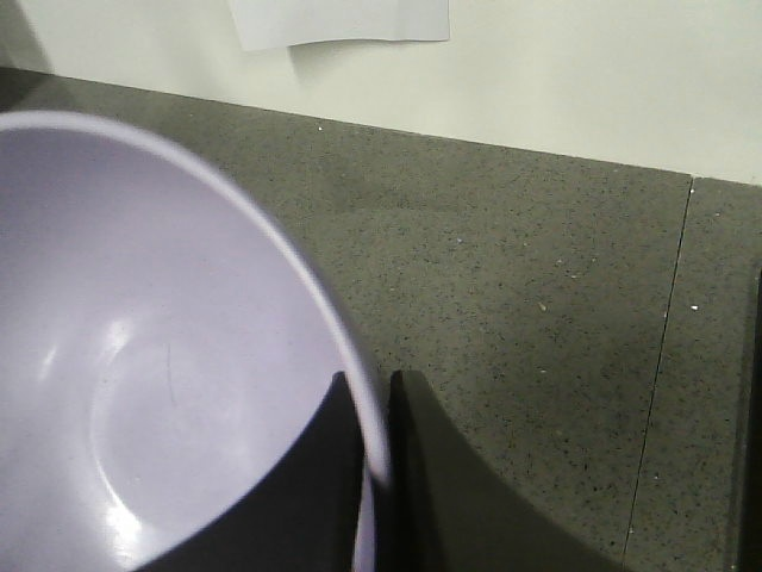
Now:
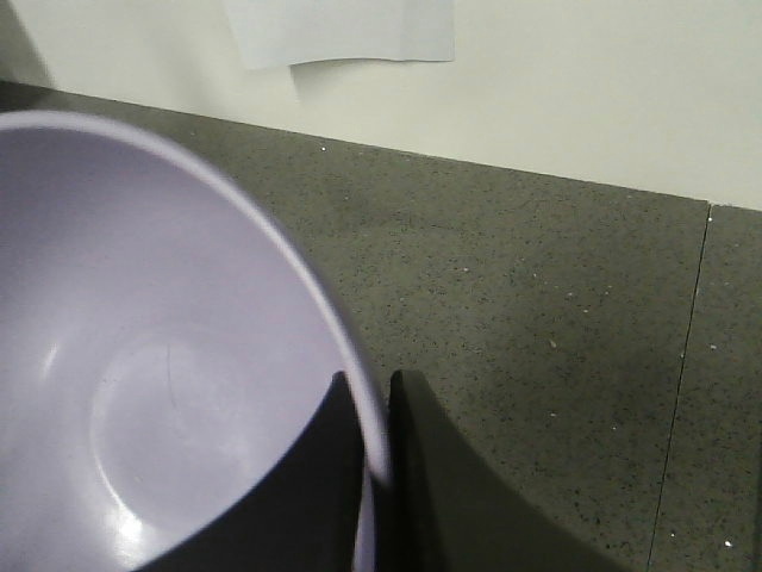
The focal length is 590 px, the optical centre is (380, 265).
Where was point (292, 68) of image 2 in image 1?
[290, 49]
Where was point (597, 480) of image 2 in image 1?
[584, 429]
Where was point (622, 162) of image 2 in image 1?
[608, 138]
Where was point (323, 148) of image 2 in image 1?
[319, 128]
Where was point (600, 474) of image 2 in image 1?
[588, 424]
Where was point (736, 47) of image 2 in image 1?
[715, 22]
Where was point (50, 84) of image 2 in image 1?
[49, 68]
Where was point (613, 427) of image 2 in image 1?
[600, 381]
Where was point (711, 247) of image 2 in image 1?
[693, 216]
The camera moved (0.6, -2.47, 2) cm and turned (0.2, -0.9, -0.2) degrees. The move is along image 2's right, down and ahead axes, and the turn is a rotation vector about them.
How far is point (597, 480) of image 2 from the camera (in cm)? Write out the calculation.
Match in image 1: (584, 429)
Lens distortion: small
Corrected for the turn = (584, 429) rotated by (-0.2, 0.9, 0.2) degrees = (594, 433)
Parallax in y = 433 - 480 = -47 px
Pixels from centre = 433 - 265 = 168 px
Depth = (focal length * move down - pixels from centre * move ahead) / parallax = (590 * (-2.47) - 168 * 2) / (-47) = (-1457.3 - 336) / (-47) = -1793.3 / (-47) = 38.2 cm
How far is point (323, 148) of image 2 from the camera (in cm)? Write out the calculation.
Match in image 1: (319, 128)
Lens distortion: small
Corrected for the turn = (319, 128) rotated by (-0.2, 0.9, 0.2) degrees = (329, 130)
Parallax in y = 130 - 148 = -18 px
Pixels from centre = 130 - 265 = -135 px
Depth = (focal length * move down - pixels from centre * move ahead) / parallax = (590 * (-2.47) - (-135) * 2) / (-18) = (-1457.3 - (-270)) / (-18) = -1187.3 / (-18) = 66.0 cm
